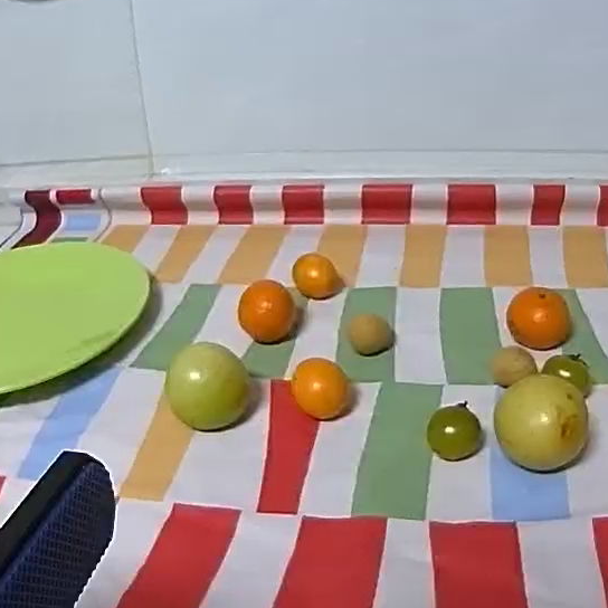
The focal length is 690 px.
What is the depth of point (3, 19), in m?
0.56
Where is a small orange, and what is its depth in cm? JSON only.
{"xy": [539, 317], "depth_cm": 42.5}
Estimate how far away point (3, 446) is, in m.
0.35
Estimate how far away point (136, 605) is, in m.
0.26
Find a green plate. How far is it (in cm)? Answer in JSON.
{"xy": [17, 317], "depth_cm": 46.8}
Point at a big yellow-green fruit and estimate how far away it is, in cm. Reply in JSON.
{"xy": [539, 418], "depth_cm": 32.3}
